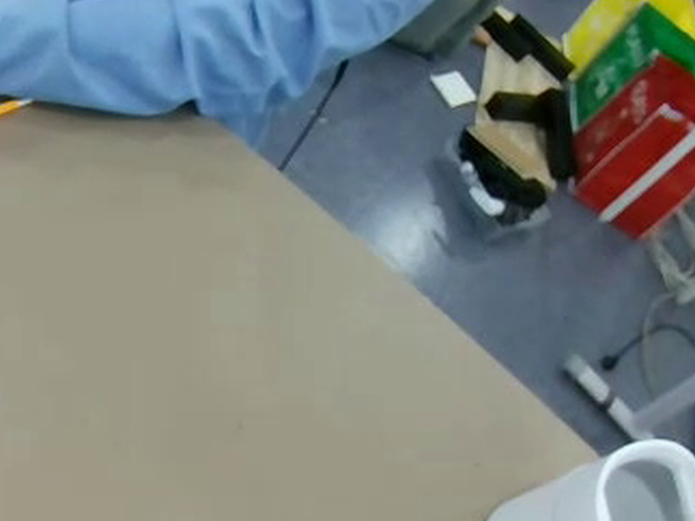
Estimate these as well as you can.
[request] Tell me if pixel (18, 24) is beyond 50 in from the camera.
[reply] No.
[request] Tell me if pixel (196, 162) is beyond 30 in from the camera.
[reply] No.
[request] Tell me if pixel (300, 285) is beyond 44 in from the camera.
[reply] No.
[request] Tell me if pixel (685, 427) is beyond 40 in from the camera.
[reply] Yes.
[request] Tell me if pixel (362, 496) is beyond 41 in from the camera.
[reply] No.
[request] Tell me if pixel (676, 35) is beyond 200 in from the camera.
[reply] No.
